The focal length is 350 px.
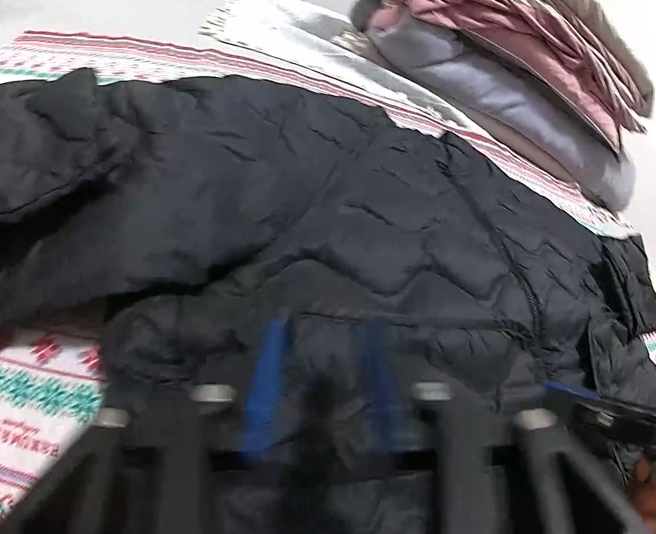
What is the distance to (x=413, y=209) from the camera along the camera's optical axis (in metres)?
0.27

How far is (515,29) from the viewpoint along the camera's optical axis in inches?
19.25

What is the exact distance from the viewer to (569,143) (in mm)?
645

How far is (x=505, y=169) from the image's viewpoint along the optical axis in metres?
0.53

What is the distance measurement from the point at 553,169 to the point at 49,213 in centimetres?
88.1

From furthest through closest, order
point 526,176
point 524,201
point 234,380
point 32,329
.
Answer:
point 526,176 → point 524,201 → point 32,329 → point 234,380

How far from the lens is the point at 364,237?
0.740ft

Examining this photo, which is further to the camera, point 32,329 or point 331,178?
point 331,178

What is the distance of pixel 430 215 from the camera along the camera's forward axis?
0.27 m

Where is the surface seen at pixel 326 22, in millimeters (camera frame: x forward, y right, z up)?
(776, -3, 646)

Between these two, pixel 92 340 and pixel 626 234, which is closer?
pixel 92 340

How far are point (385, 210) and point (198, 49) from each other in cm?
35.0

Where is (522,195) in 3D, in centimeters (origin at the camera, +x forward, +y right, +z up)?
(43.9, 27.6, 9.7)

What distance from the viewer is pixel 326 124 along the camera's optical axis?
0.964ft

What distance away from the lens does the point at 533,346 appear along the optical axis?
243mm

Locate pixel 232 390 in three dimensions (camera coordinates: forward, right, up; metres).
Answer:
(0.087, -0.025, -0.033)

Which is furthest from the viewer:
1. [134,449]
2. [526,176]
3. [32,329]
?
[526,176]

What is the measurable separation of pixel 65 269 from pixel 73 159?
0.177 ft

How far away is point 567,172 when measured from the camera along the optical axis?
2.245ft

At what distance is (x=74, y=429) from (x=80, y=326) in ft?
0.16

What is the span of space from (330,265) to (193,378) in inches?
3.97

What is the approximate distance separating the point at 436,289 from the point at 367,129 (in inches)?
7.25
